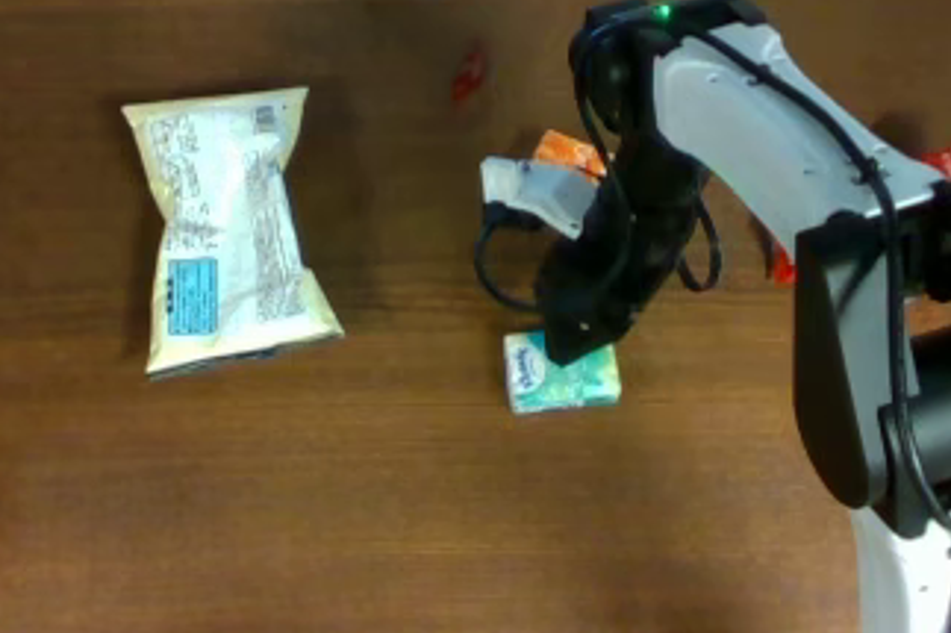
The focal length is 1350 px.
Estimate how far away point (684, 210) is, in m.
0.804
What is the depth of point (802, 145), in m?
0.602
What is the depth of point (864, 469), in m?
0.550
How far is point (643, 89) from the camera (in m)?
0.722
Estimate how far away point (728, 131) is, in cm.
65.0
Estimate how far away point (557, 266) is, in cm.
82.3
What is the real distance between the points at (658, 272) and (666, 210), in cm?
5.6
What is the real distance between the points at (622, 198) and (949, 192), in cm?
27.7
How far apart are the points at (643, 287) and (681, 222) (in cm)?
4.8
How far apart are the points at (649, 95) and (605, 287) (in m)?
0.147
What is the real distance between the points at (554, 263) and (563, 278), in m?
0.011
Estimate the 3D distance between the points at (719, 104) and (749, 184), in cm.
4.2
